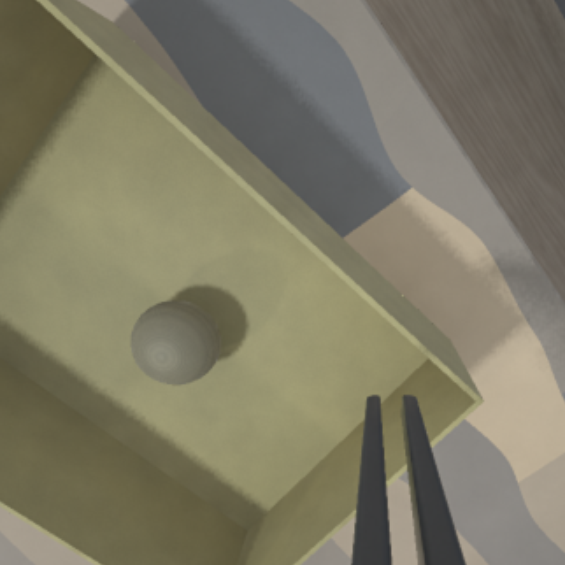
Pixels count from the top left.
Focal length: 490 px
**distance from camera to the ball at (x=176, y=343)? Answer in centimeters.**
22.0

**If you measured from the camera, how much farther would the bin at (x=55, y=286) be than the spot at (x=253, y=25)? Answer in centimeters.**
3.6

**camera to the spot at (x=139, y=448) distance pls
Answer in centimeters.**
27.9

**Verify: the spot at (x=320, y=297) has smaller depth from the camera than the spot at (x=164, y=104).**
no

**I want to know how far the bin at (x=55, y=286) is from the ball at (x=176, y=343). Answer in centimeters.**
8.2

**So how far away from us is the spot at (x=193, y=11) in this picture? Answer in centimeters.**
23.1

**For the log: distance between the spot at (x=320, y=297) and the spot at (x=193, y=11)? Answer in centimeters.**
13.2

